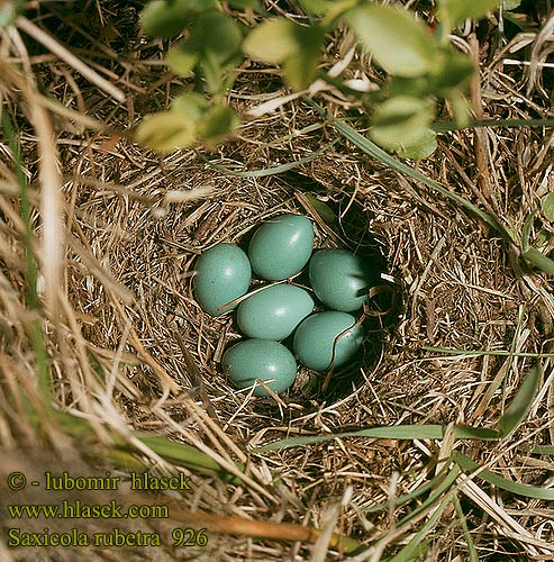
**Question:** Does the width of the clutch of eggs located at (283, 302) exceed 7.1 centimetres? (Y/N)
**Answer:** N

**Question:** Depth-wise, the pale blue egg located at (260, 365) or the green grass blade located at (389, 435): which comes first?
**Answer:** The green grass blade

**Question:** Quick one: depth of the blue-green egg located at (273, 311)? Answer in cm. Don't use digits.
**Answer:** Thirty centimetres

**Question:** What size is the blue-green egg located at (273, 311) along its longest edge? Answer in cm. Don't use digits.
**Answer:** Two centimetres

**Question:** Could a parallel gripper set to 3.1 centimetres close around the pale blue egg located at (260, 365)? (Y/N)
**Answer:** Y

